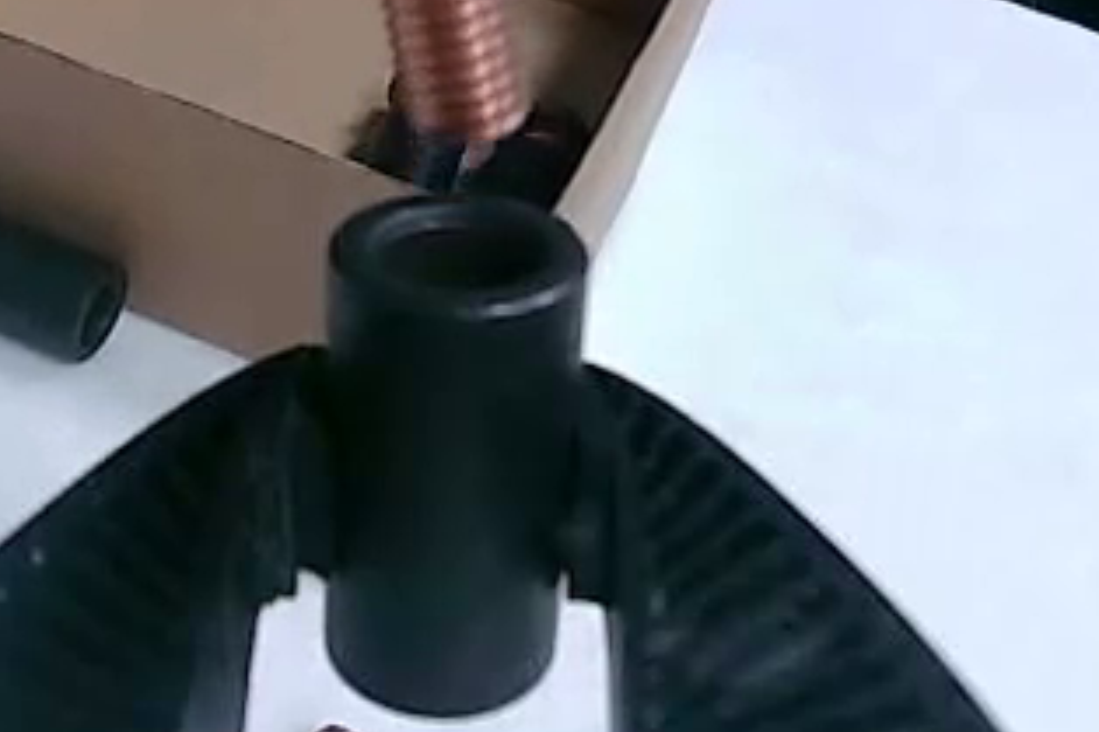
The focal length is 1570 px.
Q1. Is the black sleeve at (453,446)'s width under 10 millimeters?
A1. no

